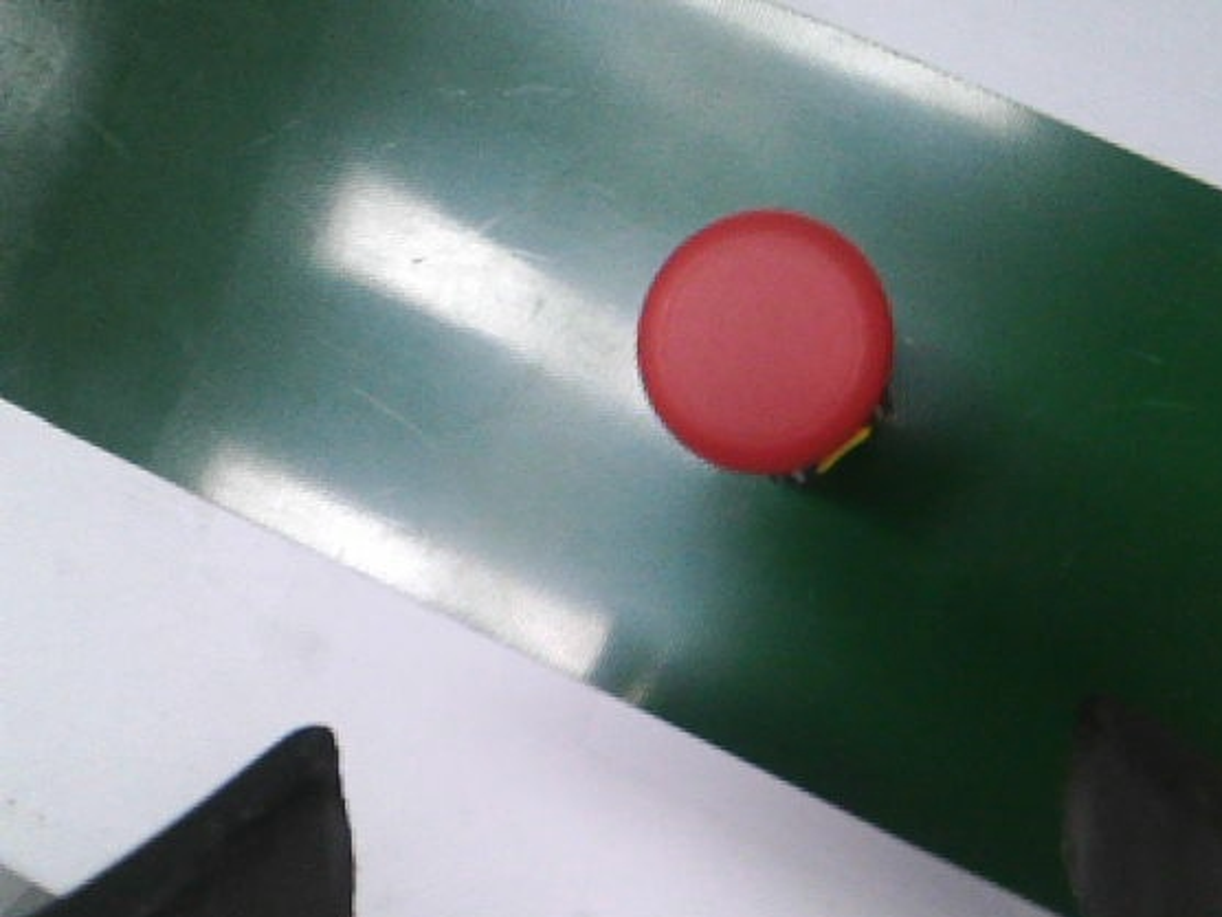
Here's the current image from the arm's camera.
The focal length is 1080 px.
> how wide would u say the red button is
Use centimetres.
3.0 centimetres
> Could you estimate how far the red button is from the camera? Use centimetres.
12.3 centimetres
